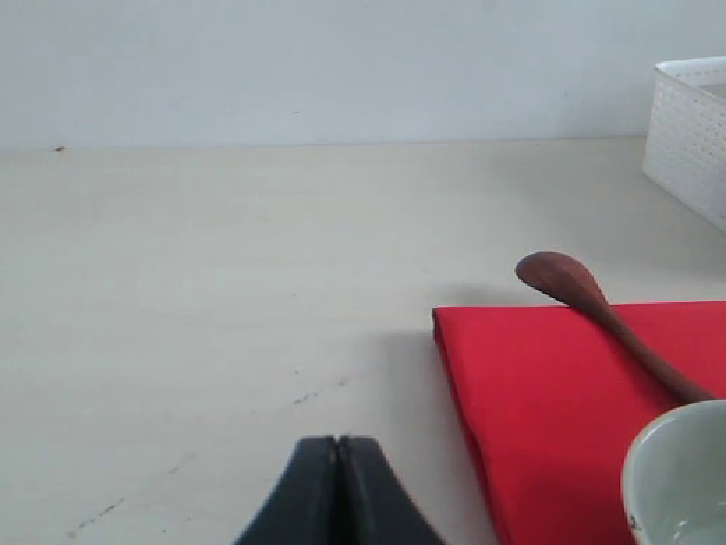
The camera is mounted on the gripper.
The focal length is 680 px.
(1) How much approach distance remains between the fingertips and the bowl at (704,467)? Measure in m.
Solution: 0.141
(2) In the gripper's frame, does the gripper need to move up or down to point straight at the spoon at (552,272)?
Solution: down
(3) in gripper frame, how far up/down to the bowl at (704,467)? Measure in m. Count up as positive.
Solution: -0.090
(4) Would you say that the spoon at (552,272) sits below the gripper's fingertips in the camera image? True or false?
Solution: false
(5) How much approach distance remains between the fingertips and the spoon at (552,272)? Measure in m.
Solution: 0.321
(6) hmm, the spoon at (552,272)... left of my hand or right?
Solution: right
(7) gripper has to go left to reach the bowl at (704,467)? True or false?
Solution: false
